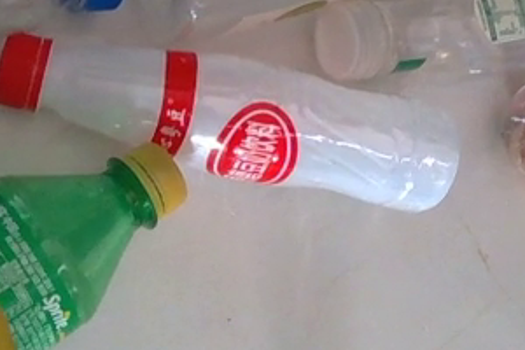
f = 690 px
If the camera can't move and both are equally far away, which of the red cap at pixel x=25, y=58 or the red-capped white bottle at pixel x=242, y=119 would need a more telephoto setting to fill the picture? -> The red cap
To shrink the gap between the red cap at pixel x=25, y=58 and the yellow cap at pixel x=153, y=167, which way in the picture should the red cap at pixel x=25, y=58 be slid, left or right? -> Right
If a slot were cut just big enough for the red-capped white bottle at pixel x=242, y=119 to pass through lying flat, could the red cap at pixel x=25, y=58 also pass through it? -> Yes
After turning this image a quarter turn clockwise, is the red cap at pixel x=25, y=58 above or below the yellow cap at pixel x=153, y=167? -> Above
